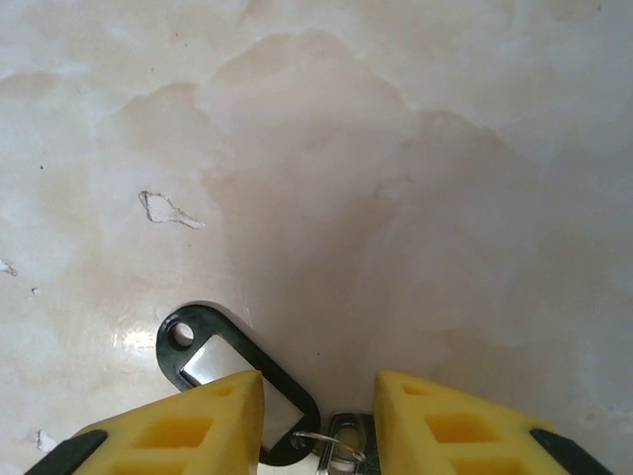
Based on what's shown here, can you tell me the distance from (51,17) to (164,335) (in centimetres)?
8.2

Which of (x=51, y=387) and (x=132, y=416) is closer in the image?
(x=132, y=416)

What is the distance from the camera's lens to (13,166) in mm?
100

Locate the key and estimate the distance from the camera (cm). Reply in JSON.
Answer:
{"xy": [200, 359], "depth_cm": 9.9}

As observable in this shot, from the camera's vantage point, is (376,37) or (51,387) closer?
(376,37)

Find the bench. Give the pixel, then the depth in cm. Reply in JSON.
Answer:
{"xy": [415, 148], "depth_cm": 8.5}

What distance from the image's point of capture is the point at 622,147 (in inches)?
3.14

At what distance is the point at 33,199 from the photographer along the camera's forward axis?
100 millimetres

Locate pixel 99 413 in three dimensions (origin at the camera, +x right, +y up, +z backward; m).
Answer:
(-0.060, -0.048, -0.107)

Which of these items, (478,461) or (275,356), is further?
(275,356)

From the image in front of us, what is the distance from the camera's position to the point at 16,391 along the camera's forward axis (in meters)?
0.110

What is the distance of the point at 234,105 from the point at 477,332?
0.251 ft

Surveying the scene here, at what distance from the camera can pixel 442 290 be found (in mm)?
89

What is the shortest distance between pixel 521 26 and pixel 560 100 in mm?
17

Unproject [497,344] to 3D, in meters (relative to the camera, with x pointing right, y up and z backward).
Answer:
(0.041, -0.024, -0.089)

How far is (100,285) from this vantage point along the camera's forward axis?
10.1 centimetres

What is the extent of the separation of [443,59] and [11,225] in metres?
0.115

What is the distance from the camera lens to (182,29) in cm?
8.9

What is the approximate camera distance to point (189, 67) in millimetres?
90
